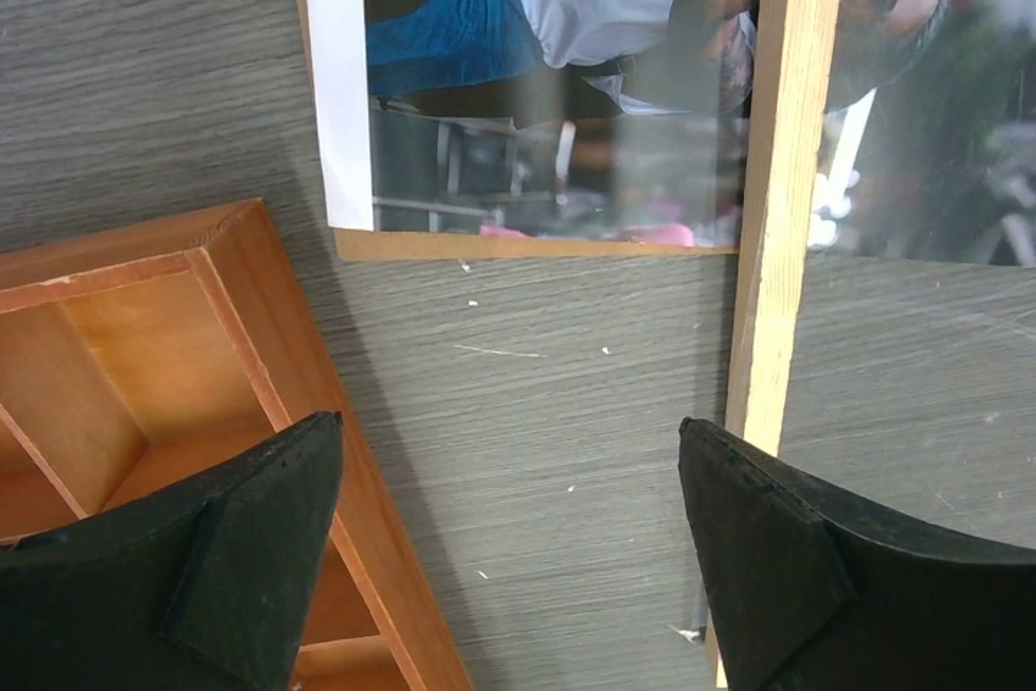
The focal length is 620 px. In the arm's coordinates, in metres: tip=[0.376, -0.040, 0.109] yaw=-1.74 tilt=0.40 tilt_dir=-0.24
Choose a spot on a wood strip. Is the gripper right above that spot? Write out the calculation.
Wood strip: at (796, 29)
Spot straight below the gripper: (504, 285)
Gap right in the picture ≈ 0.081 m
Gap up in the picture ≈ 0.086 m
Picture right, in the arm's axes = (cos(yaw), sin(yaw)) = (cos(-1.74), sin(-1.74)) = (-0.168, -0.986)
Picture up, in the arm's axes = (-sin(yaw), cos(yaw)) = (0.986, -0.168)
Move = gap right × picture right + gap up × picture up = 0.081 × (-0.168, -0.986) + 0.086 × (0.986, -0.168) = (0.071, -0.094) m
Target = tip + move = (0.376, -0.040) + (0.071, -0.094) = (0.447, -0.134) m
Length of the move = √(0.071² + (-0.094)²) = 0.118 m
Lined up (within 0.02 m)? 0.118 ≥ 0.02, so no
